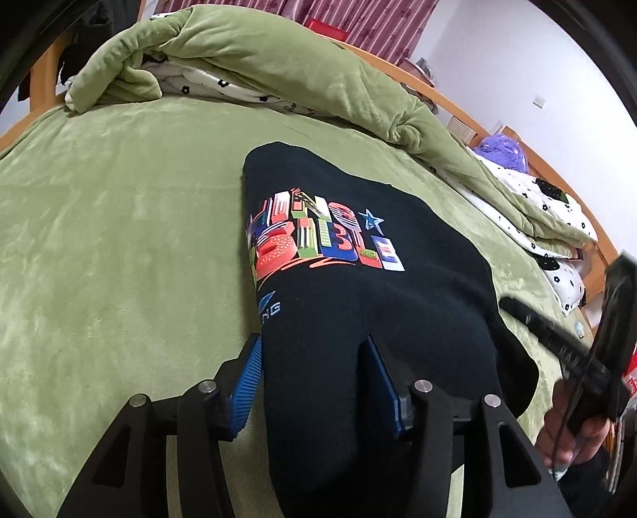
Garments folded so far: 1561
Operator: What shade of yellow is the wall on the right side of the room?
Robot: It's white, not yellow.
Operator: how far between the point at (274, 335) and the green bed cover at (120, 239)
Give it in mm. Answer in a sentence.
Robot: It's about 175 mm.
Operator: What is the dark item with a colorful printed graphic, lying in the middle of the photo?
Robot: It is a black piece of clothing that looks like a folded shirt.
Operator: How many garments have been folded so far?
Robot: 1561 garments
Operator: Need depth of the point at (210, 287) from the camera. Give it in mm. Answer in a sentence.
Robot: It's about 176 mm away.
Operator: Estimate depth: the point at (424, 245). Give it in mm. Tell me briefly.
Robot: 234 mm from the camera.
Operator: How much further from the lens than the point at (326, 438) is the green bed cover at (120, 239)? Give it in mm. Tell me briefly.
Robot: 83 mm more distance.
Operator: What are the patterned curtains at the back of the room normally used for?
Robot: Covering a window
